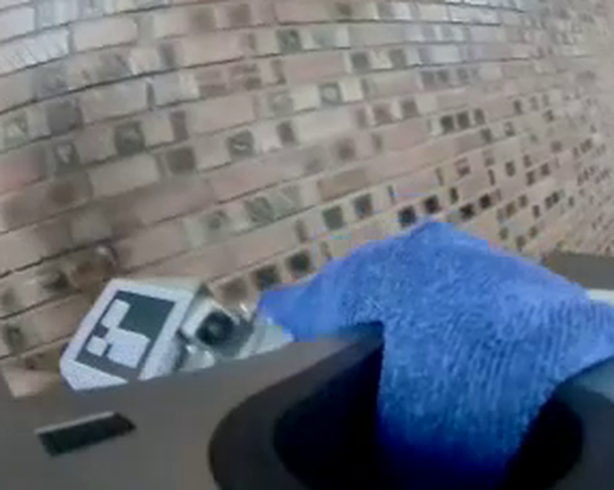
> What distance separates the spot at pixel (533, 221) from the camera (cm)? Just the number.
89
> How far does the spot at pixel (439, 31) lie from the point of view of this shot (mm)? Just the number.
667
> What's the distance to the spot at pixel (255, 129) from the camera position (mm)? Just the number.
589
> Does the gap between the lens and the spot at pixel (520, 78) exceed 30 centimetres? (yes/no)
Yes.
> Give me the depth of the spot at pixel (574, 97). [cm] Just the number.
91
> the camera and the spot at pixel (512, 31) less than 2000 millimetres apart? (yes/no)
Yes.
